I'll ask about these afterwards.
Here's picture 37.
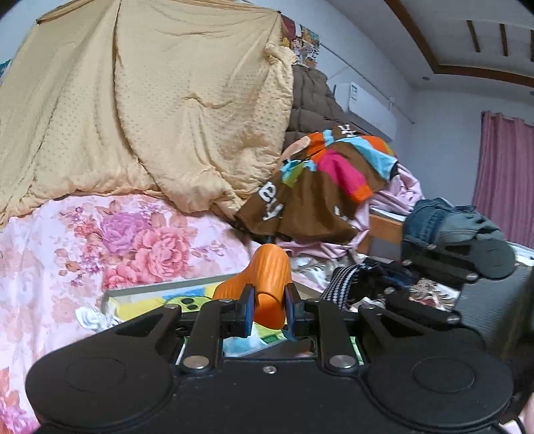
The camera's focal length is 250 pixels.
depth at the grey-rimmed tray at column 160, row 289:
445 mm
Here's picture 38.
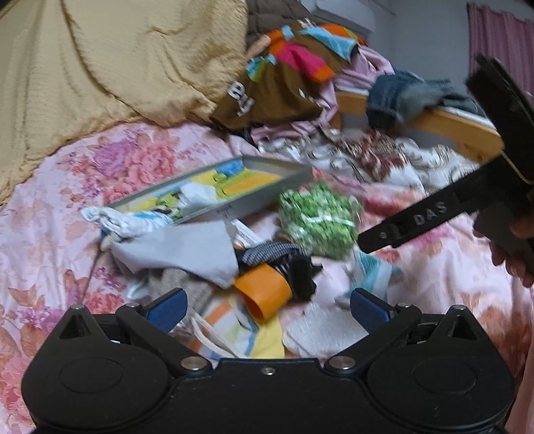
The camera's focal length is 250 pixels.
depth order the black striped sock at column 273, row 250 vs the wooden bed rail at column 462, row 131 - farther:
The wooden bed rail
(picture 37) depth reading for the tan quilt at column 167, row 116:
801 mm
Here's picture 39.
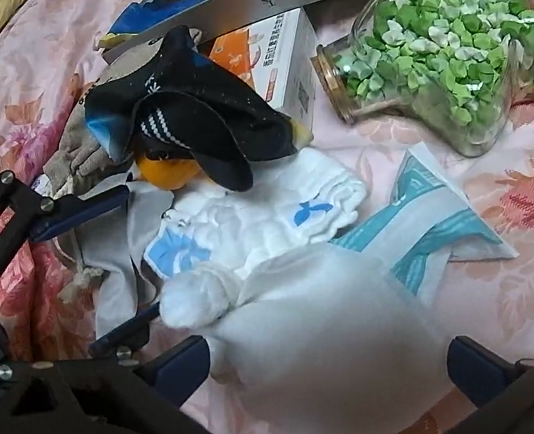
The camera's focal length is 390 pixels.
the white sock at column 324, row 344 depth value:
151 mm
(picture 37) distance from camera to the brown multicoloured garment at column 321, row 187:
637 mm
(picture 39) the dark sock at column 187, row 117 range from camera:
168 mm
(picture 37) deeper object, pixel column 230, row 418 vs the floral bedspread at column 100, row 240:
The floral bedspread at column 100, row 240
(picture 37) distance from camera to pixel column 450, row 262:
170 mm
